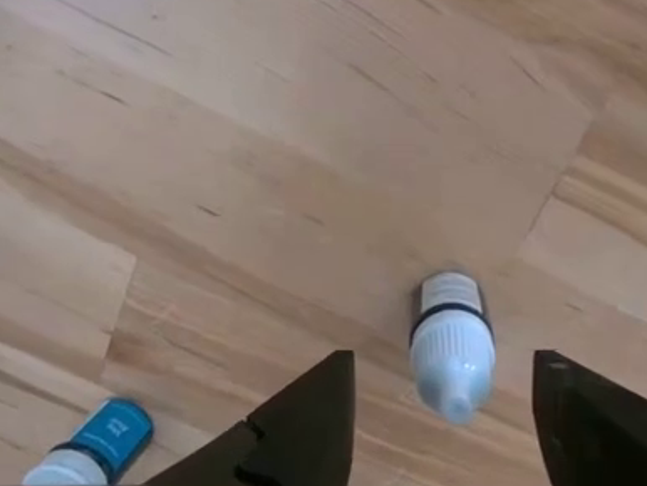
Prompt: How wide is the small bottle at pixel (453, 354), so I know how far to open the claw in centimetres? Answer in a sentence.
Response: That'd be about 1.6 centimetres.

